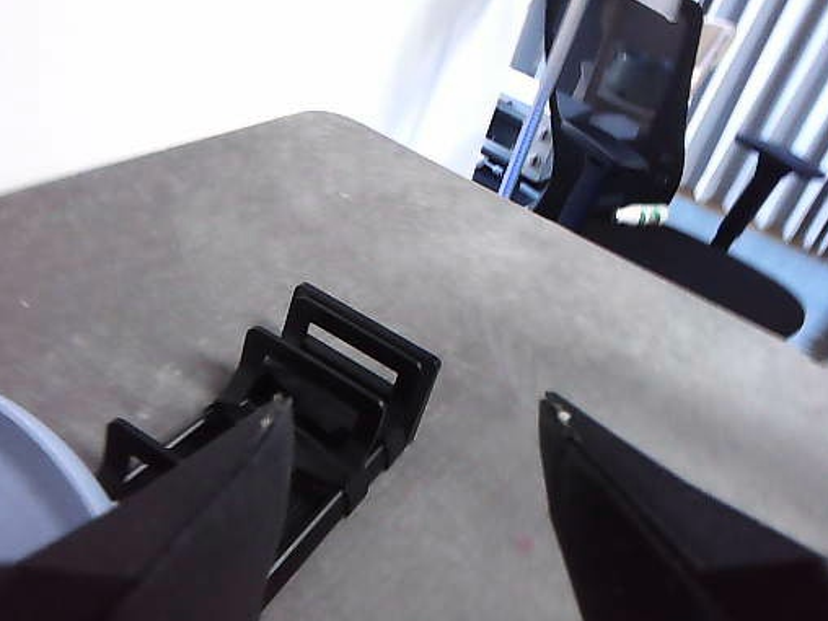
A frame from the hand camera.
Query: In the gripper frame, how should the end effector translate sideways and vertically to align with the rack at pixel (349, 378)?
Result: It's 4.6 cm to the left and 17.6 cm down in the gripper's frame.
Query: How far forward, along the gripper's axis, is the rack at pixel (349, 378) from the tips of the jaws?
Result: Looks like 33.7 cm.
